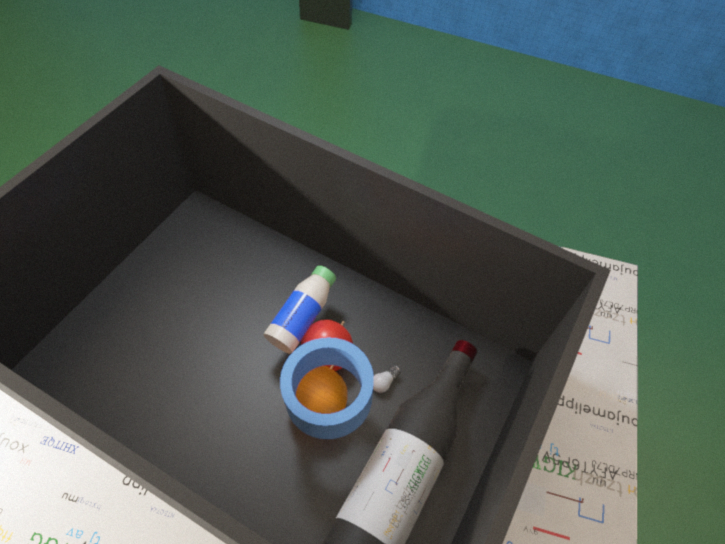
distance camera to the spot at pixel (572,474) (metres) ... 0.667
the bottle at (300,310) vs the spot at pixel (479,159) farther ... spot at pixel (479,159)
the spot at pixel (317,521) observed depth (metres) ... 0.623
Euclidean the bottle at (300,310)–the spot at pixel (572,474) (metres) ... 0.389
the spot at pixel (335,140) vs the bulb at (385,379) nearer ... bulb at (385,379)
